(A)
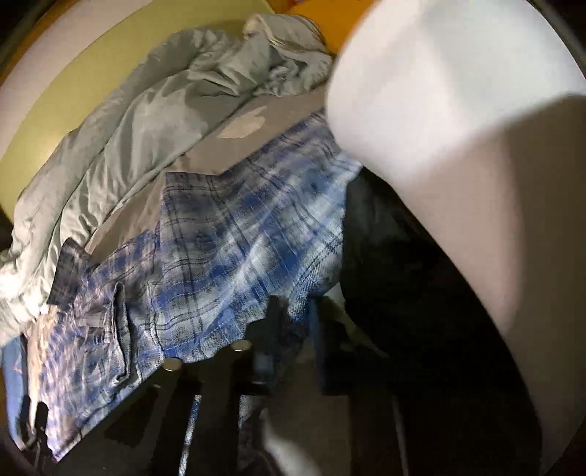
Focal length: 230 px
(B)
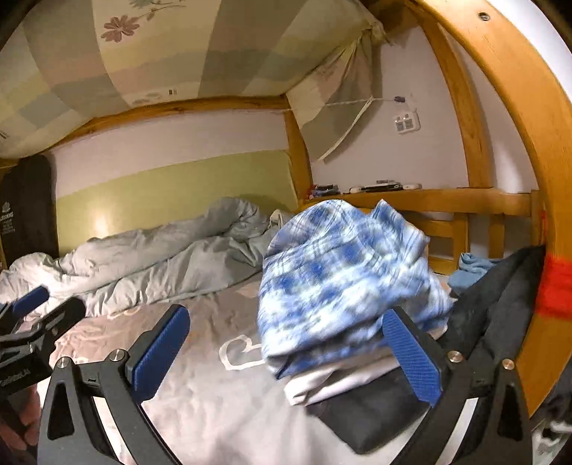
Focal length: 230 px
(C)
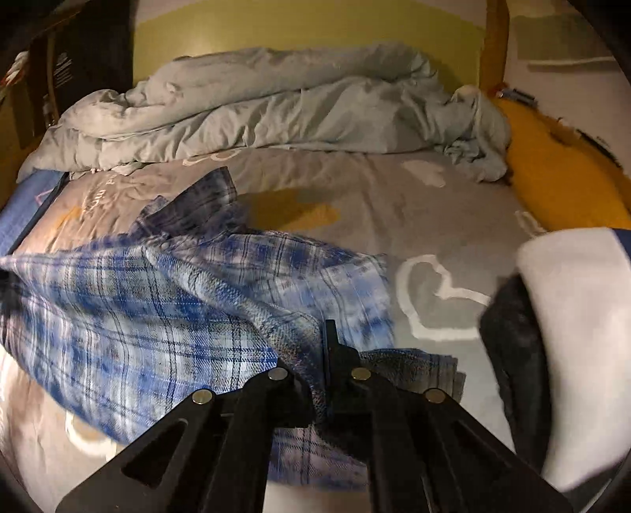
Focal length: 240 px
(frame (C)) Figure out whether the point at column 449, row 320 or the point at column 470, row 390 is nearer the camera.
The point at column 470, row 390.
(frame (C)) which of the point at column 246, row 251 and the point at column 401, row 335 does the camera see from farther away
The point at column 246, row 251.
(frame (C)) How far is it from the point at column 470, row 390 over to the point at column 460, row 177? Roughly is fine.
483 millimeters.
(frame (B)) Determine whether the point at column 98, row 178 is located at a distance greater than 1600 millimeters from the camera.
No.
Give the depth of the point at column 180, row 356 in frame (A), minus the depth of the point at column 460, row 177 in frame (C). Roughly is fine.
-344 millimeters.
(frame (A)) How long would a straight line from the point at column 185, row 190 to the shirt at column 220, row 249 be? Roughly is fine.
86 millimeters.
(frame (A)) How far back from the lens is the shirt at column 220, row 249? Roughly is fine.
178 millimeters.
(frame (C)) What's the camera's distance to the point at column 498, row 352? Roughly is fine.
168 millimeters.
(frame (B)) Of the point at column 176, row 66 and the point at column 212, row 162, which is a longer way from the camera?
The point at column 212, row 162.
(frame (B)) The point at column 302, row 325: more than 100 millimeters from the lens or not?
Yes.
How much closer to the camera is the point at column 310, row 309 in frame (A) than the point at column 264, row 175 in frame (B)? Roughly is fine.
1195 millimeters.
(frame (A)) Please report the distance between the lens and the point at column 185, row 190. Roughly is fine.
211 millimeters.
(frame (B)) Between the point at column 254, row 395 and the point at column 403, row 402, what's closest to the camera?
The point at column 403, row 402.
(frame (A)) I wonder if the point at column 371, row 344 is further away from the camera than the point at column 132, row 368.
No.
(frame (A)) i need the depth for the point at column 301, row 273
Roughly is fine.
126 millimeters.
